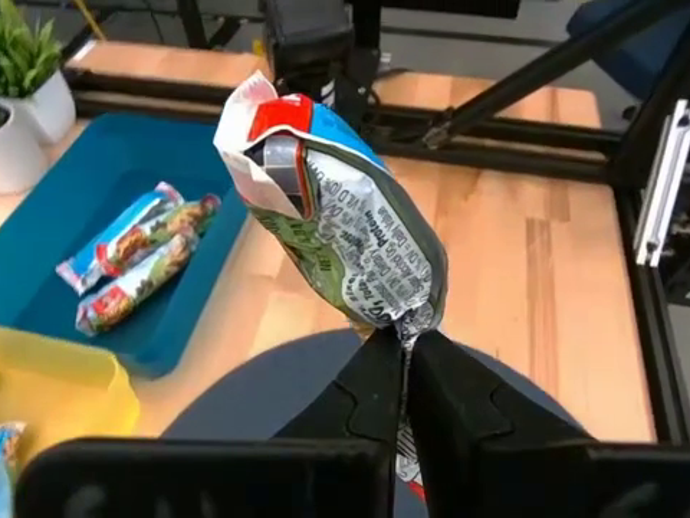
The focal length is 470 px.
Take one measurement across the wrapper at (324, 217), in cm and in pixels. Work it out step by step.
Real span ≈ 2.6 cm
Opposite edges: (285, 250), (386, 168)
Span in pixels = sqrt((386 - 285)^2 + (250 - 168)^2) = 130 px
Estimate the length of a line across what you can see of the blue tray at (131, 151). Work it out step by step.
Real span ≈ 19.5 cm
Opposite edges: (29, 195), (213, 283)
Span in pixels = sqrt((213 - 29)^2 + (283 - 195)^2) = 204 px
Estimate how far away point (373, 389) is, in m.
0.072
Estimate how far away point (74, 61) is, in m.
0.673
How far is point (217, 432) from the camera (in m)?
0.363
